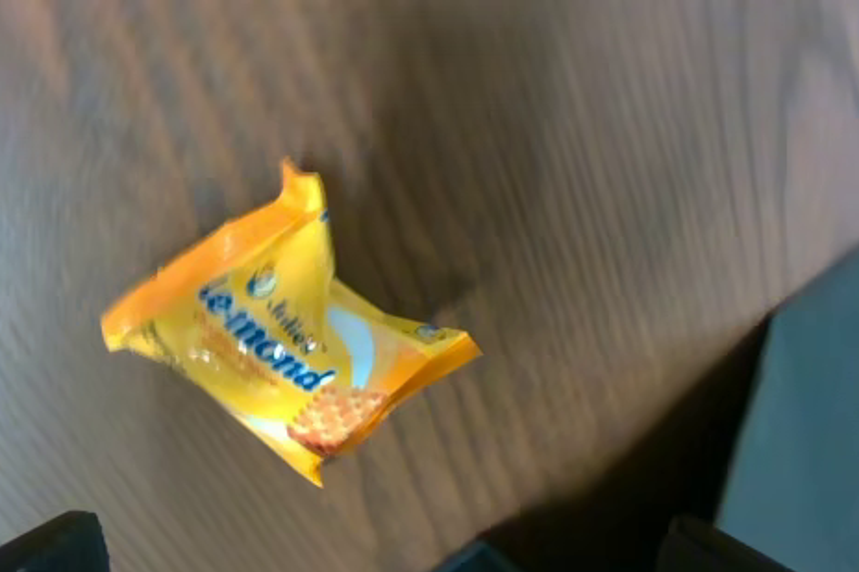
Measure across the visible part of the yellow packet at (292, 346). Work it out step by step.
True span ≈ 6.7 cm
Edge pixels: (196, 244), (371, 430)
Span in pixels = √((371 - 196)² + (430 - 244)²) = 255 px
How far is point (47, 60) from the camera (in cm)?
13.9
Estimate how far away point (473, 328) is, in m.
0.200
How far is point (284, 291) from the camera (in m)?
0.140
